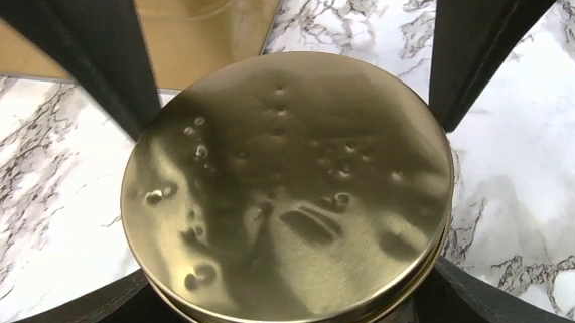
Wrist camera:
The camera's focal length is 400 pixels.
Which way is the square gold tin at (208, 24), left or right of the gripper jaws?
Left.
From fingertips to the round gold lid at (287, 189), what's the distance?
6.1 centimeters.
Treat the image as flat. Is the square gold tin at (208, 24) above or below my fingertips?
Above.
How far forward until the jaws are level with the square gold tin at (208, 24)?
8.7 centimeters.
